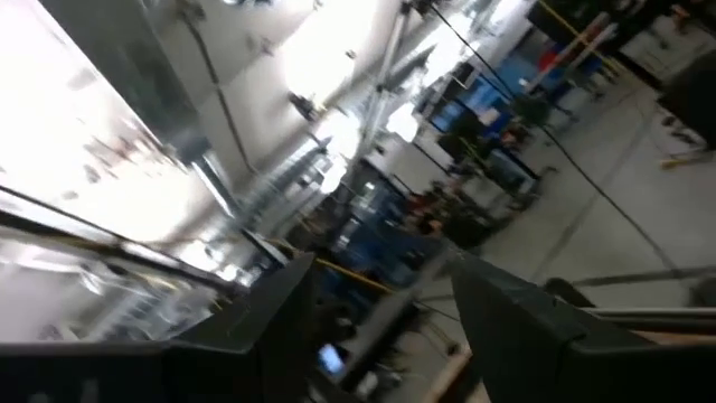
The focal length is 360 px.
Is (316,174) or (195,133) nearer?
(195,133)

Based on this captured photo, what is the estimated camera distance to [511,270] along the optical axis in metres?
3.569

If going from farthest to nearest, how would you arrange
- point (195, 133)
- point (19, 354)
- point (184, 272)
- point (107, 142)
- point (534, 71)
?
point (534, 71), point (184, 272), point (195, 133), point (107, 142), point (19, 354)

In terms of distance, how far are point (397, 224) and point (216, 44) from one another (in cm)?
343.0

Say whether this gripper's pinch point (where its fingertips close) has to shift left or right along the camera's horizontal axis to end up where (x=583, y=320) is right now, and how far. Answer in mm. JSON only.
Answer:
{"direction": "right", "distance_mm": 30}

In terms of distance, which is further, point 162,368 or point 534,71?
point 534,71

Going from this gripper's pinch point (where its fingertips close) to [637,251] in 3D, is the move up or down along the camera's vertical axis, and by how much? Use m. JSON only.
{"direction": "down", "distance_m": 0.269}

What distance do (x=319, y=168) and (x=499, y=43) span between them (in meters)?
3.051

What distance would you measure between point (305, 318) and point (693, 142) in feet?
11.391

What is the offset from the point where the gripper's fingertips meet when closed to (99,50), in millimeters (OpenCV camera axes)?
(-1454, -886, 1905)

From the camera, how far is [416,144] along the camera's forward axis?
17.161ft

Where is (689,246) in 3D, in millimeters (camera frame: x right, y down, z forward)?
(1752, 221, 1864)

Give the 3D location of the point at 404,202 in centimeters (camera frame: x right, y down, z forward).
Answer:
(72.6, -3.6, 528.5)

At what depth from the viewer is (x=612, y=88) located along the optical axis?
547.6cm

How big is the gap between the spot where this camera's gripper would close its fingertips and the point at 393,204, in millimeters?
5216

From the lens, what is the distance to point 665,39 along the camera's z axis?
12.578 ft

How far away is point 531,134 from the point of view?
5436mm

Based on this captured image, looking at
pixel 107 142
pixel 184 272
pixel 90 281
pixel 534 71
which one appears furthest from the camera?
pixel 534 71

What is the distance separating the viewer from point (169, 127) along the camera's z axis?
2800 millimetres

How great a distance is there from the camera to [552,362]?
62 mm

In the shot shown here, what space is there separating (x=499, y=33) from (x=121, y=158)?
484.3 centimetres

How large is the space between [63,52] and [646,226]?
12.077ft

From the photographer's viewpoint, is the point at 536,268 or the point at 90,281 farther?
the point at 90,281

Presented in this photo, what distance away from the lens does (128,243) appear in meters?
3.370

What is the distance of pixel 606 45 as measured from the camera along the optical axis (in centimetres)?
270.9

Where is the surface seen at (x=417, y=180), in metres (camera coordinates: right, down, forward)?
(0.919, -0.345, 5.259)

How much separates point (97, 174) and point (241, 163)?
1678mm
